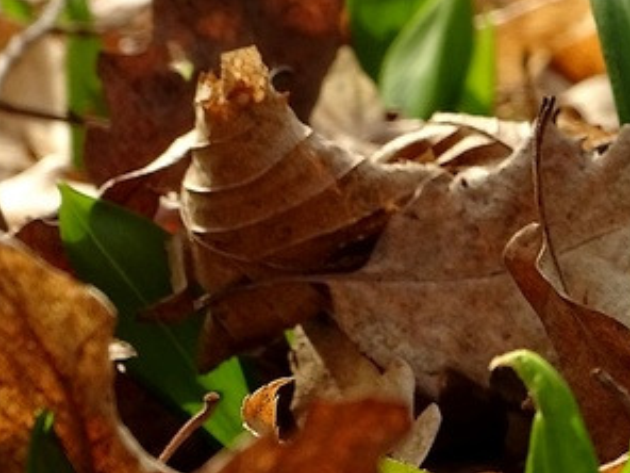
Input: Straight-line distance, the rolled dry leaf cone at x=273, y=207 to the pale beige leaf at x=473, y=226 (cm)?
Output: roughly 3.0 centimetres
Input: distance camera the rolled dry leaf cone
Use cm.
Output: I'd say 42.2 centimetres.
Input: Is the point at x=422, y=344 more remote from the camera than the point at x=350, y=86?
Output: No.
Input: Estimate the distance between the camera and the pale beige leaf at x=473, y=226. Use cm.
Output: It's roughly 42.9 centimetres from the lens.
